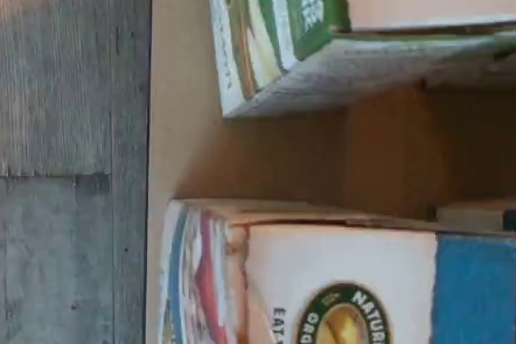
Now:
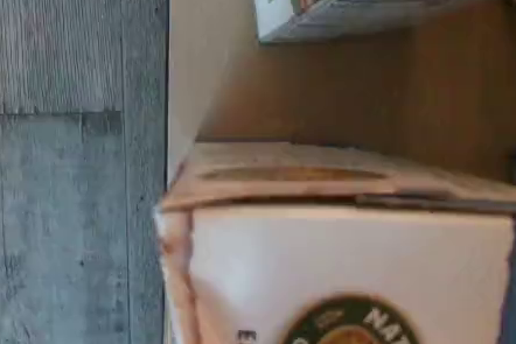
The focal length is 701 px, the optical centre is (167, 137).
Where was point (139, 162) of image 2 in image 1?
[124, 218]
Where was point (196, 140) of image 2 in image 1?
[173, 198]
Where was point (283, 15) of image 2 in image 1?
[237, 100]
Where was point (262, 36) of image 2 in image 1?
[225, 114]
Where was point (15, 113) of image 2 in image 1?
[18, 176]
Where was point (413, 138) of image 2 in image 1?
[350, 197]
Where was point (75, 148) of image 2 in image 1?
[69, 206]
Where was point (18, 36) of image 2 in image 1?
[22, 110]
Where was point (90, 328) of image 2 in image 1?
out of view
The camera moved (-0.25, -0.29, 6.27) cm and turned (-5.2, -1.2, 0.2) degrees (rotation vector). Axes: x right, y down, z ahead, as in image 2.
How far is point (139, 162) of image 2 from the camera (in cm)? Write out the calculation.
In image 1: (124, 218)
Lens distortion: small
Without the rotation = (124, 218) rotated by (5.2, 1.2, -0.2) degrees = (139, 154)
Disparity in y = 154 - 162 = -8 px, too small to triangulate
Estimated depth ~ 37.4 cm
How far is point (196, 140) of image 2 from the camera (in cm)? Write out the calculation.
In image 1: (173, 198)
Lens distortion: small
Without the rotation = (173, 198) rotated by (5.2, 1.2, -0.2) degrees = (188, 134)
Disparity in x = 188 - 196 = -8 px, too small to triangulate
Estimated depth ~ 29.5 cm
